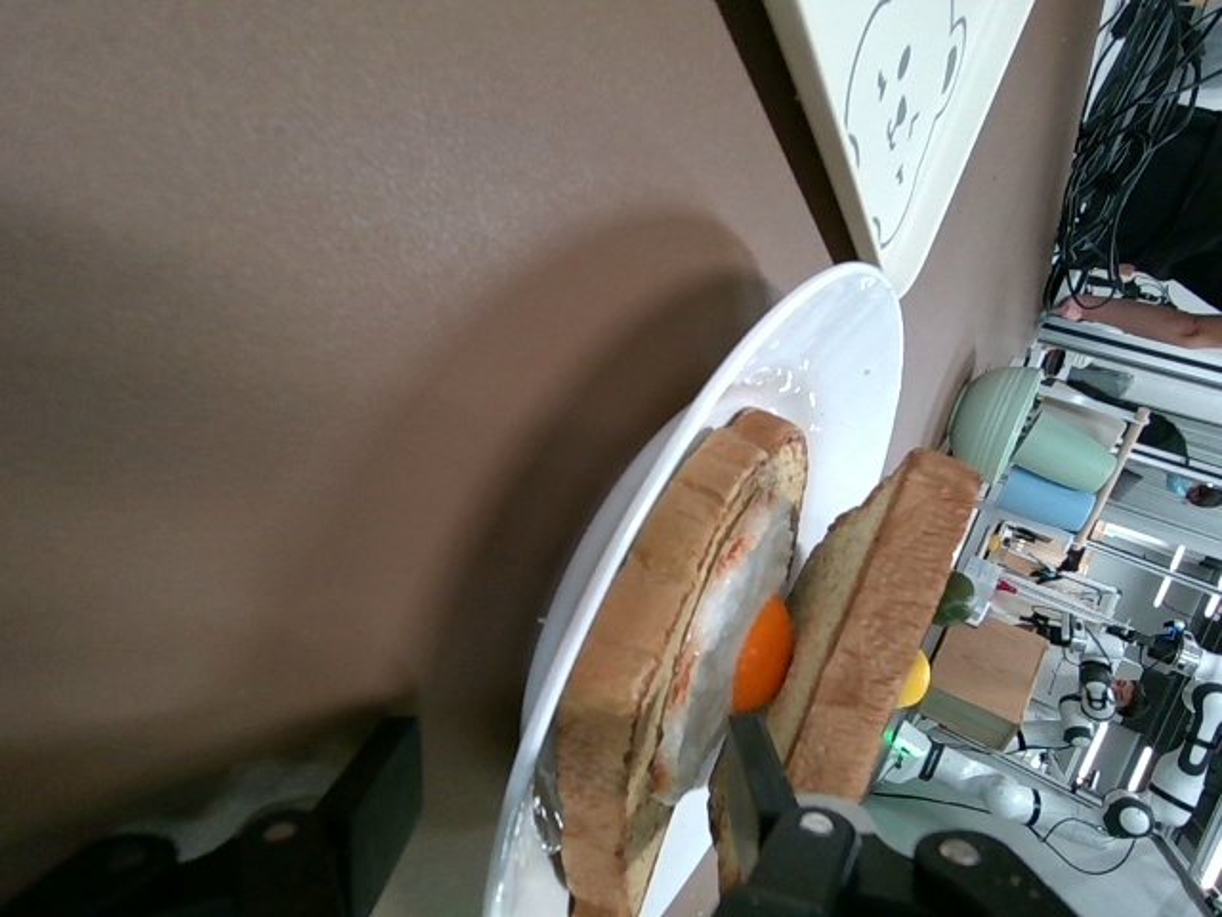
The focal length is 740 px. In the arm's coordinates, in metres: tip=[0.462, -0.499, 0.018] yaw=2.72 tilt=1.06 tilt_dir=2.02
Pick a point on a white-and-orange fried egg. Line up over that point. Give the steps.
White-and-orange fried egg: pixel (758, 648)
Going straight down, the gripper lands at: (571, 746)
Gap right in the picture ≈ 0.056 m
Gap up in the picture ≈ -0.011 m, after correcting for the viewing angle (in raw pixels, the point is above the landing spot)
Picture right, in the arm's axes = (cos(yaw), sin(yaw)) = (cos(2.72), sin(2.72)) = (-0.912, 0.409)
Picture up, in the arm's axes = (-sin(yaw), cos(yaw)) = (-0.409, -0.912)
Move = gap right * picture right + gap up * picture up = 0.056 * (-0.912, 0.409) + (-0.011) * (-0.409, -0.912) = (-0.047, 0.033) m
New position = tip + move = (0.462, -0.499) + (-0.047, 0.033) = (0.415, -0.466) m
Distance to move = sqrt((-0.047)^2 + 0.033^2) = 0.057 m
Lined up before the move (within 0.02 m)? 0.057 >= 0.02, so no
